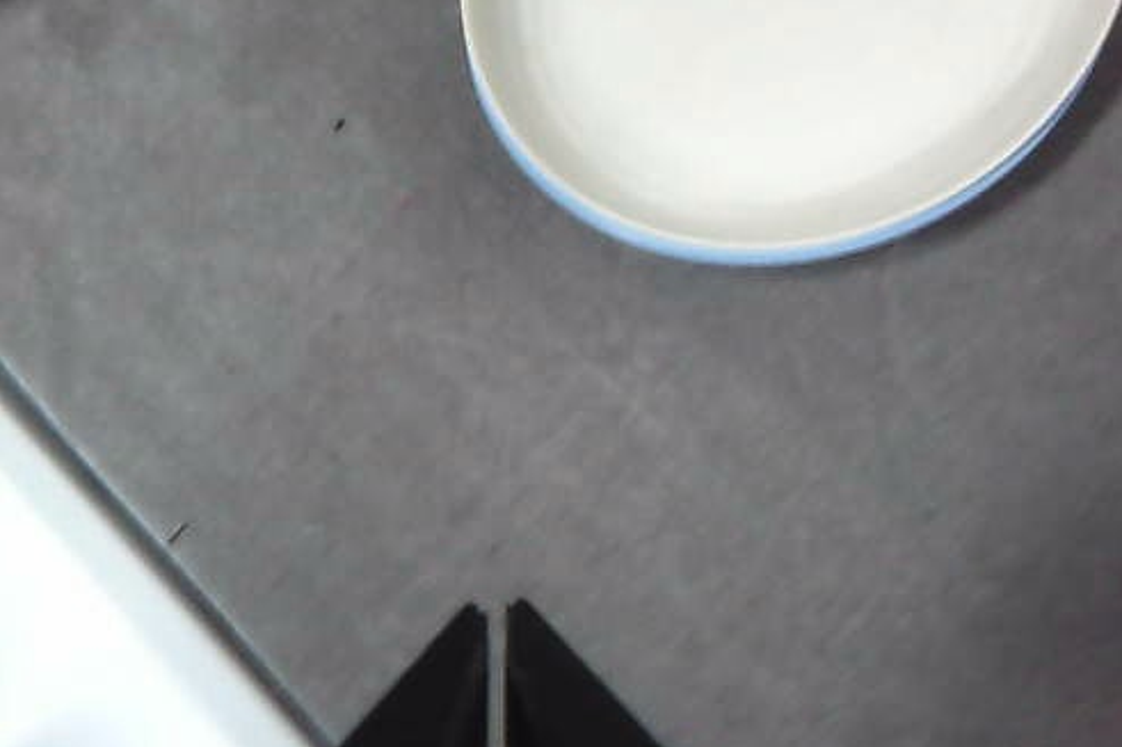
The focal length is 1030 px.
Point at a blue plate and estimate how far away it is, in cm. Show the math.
Position in the image: (748, 250)
Edges: (467, 55), (1098, 55)
Apparent span = 1098 - 467 = 631 px
True span ≈ 18.6 cm
Distance = focal length * true span / apparent span = 1030 * 18.6 / 631 = 30.4 cm
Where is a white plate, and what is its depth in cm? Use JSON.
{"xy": [805, 30], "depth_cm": 33.7}
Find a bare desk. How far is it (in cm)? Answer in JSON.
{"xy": [430, 371], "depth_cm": 35.0}
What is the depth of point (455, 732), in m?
0.090
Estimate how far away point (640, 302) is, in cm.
33.8
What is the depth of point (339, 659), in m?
0.335
